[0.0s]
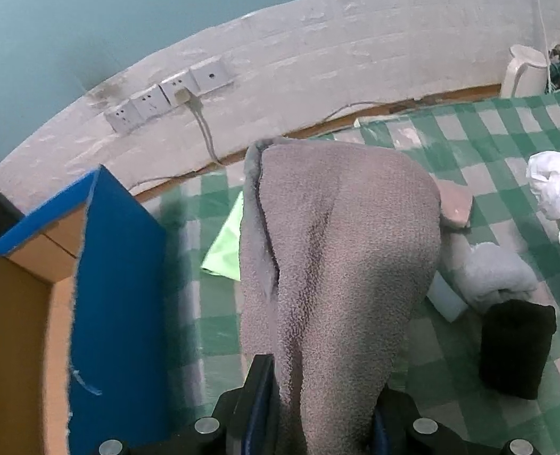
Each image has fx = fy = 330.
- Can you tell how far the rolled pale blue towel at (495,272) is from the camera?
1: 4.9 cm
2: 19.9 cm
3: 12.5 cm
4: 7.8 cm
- 2
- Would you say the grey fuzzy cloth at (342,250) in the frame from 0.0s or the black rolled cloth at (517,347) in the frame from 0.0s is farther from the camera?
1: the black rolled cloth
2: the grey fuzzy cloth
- 1
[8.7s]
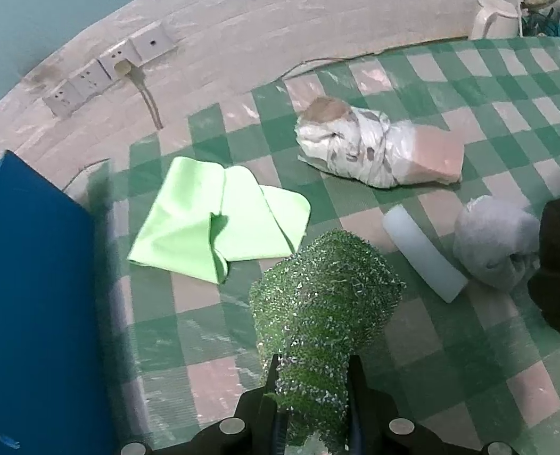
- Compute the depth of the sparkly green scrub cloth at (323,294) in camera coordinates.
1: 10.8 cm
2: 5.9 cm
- 1
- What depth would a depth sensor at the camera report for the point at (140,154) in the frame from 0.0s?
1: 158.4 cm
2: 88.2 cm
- 2
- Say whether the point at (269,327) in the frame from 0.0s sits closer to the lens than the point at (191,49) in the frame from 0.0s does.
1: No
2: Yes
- 2
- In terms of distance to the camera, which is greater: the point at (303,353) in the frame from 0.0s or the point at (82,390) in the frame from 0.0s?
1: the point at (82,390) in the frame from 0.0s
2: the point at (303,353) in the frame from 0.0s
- 1
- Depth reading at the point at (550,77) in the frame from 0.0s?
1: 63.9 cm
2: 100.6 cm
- 1
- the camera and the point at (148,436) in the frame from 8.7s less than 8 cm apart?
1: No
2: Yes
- 1
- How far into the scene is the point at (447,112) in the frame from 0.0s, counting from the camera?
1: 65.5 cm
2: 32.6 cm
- 2
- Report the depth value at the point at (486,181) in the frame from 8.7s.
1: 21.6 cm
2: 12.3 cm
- 1
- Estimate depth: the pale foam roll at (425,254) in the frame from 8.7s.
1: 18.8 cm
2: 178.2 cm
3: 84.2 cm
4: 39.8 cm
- 1
